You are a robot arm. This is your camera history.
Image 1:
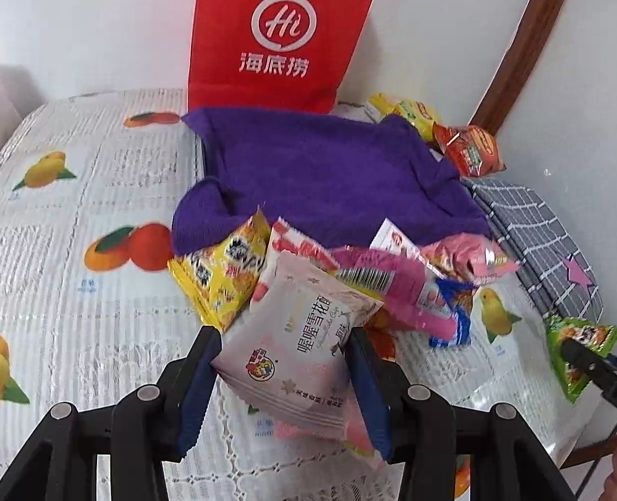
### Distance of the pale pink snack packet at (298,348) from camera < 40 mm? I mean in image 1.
No

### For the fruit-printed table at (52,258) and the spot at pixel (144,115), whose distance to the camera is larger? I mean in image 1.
spot at pixel (144,115)

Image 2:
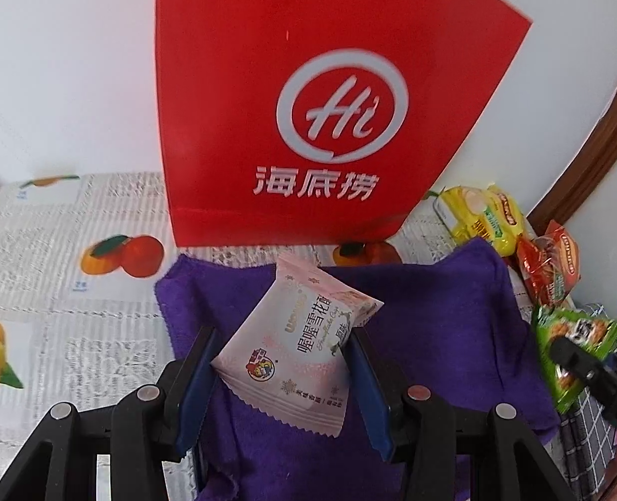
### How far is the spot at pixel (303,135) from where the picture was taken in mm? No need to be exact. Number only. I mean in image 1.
401

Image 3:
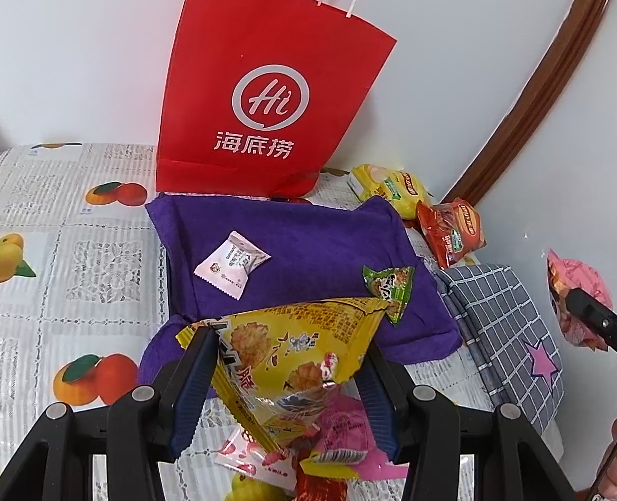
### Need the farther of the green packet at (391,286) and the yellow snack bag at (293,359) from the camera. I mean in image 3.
green packet

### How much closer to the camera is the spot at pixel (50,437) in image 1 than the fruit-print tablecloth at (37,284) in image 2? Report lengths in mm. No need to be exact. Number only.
154

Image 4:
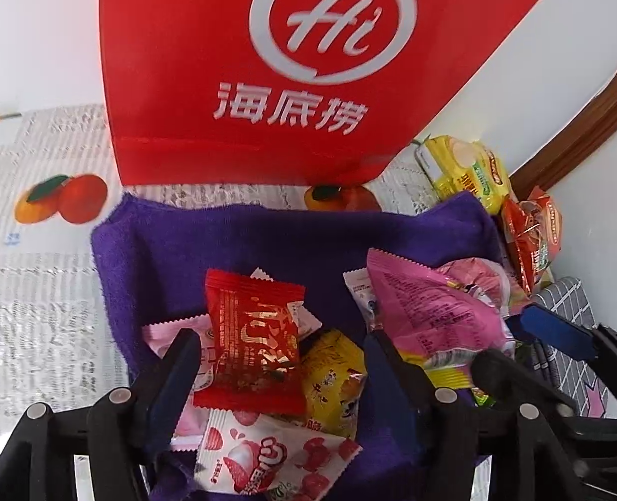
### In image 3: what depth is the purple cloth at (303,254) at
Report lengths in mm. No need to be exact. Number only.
387

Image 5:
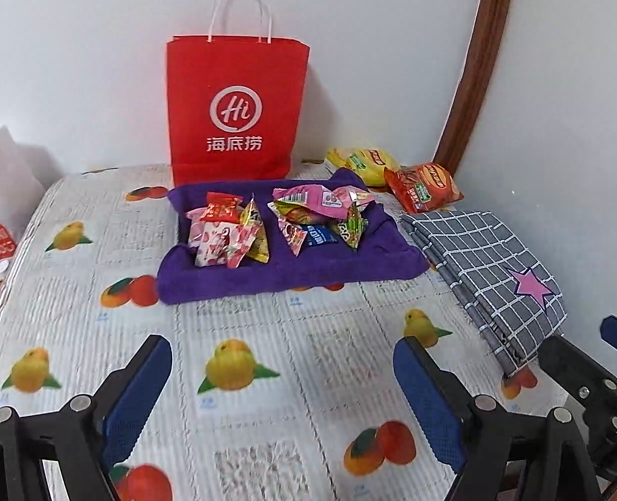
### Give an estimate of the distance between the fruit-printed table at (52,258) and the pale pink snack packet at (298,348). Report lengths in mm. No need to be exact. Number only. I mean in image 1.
238

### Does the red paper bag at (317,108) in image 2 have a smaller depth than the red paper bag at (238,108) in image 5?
Yes

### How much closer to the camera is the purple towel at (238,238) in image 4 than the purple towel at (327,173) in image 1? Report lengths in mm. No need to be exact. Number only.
179

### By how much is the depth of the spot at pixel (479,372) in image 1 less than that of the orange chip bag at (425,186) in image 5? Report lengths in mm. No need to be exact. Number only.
363

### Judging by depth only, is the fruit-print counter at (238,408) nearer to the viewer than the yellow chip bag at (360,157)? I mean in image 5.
Yes

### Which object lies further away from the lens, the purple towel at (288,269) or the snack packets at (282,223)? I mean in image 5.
snack packets

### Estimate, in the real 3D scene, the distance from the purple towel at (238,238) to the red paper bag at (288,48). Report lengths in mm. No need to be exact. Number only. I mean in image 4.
117

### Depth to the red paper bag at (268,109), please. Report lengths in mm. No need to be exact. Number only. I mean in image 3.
315

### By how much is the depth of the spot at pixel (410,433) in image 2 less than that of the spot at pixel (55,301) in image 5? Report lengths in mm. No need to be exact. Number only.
238

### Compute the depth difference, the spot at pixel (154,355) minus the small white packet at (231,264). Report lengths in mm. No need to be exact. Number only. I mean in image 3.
-107

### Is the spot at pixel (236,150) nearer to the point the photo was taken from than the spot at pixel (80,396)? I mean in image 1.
No

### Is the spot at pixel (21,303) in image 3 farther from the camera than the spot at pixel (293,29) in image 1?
No

